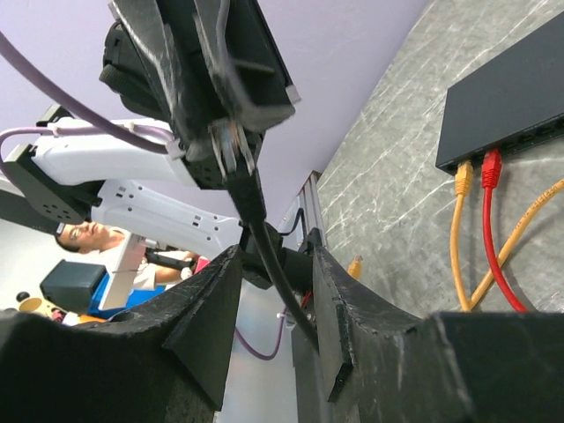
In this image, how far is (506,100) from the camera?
29.2cm

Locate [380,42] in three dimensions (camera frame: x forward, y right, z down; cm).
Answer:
(64.5, 17.1, -31.2)

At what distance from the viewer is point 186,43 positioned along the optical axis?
0.174 m

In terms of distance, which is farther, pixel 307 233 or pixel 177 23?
pixel 307 233

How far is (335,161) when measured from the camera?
695 millimetres

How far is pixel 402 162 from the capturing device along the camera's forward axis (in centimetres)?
46.0

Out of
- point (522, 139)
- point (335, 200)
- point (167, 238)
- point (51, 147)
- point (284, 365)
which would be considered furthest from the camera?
point (335, 200)

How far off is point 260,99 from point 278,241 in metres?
0.372

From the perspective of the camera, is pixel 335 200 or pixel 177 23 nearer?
pixel 177 23

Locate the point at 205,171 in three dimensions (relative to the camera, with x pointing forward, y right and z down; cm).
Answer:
(31.9, -7.6, -3.5)

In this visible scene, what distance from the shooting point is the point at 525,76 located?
282mm

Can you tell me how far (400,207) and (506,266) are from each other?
169mm

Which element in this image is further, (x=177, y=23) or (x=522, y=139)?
(x=522, y=139)

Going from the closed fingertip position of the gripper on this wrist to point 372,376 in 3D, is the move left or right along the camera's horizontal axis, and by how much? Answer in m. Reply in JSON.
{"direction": "right", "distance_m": 0.018}

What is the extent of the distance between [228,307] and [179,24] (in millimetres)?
141

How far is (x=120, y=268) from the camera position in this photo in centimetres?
101.2

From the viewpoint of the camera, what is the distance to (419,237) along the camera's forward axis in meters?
0.370

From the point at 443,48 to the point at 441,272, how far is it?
0.323 metres

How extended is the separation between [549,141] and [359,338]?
30.1cm

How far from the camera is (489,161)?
0.968 ft

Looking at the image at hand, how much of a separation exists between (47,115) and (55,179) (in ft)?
0.249

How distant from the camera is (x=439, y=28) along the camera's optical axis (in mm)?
499

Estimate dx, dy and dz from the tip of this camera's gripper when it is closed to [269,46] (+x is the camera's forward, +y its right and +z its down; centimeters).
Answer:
(3.5, -0.5, -10.6)

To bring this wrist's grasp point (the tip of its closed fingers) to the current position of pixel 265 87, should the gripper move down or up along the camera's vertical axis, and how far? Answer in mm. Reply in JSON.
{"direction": "up", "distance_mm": 79}

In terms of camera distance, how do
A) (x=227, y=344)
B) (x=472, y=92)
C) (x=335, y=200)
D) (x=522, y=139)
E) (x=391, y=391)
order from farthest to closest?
(x=335, y=200), (x=472, y=92), (x=522, y=139), (x=227, y=344), (x=391, y=391)

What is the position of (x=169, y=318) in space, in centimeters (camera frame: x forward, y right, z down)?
(7.1, -2.5, 2.3)

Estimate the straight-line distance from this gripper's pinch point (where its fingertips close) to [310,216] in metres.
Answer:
0.549
